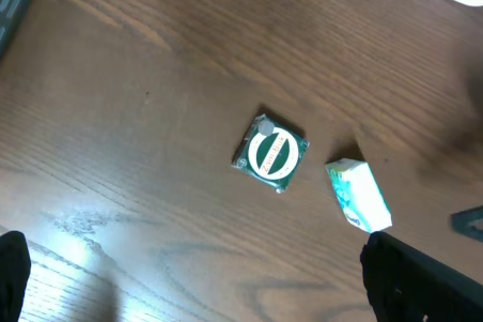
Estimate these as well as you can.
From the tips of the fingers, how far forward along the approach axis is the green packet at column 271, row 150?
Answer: about 25.9 centimeters
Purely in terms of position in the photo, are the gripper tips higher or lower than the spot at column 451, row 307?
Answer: higher
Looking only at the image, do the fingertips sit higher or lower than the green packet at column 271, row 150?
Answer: lower
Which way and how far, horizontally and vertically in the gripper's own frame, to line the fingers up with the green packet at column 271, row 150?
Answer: right by 8.5 centimeters, then down by 11.3 centimeters
